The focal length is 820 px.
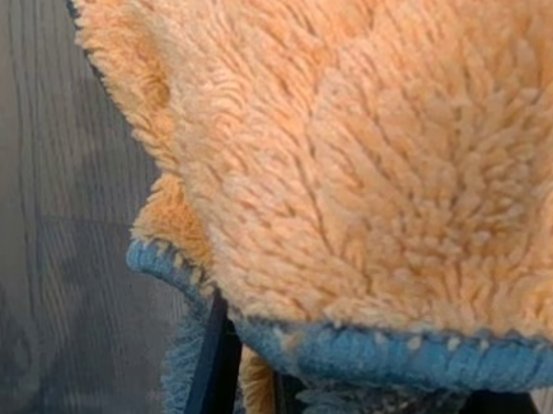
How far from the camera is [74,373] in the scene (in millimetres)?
508

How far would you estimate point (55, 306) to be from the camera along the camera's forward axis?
49.1 cm

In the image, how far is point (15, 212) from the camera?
1.540 ft

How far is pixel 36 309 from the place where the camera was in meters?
0.492

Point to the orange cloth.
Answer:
[458,66]

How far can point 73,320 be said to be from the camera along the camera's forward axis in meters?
0.494
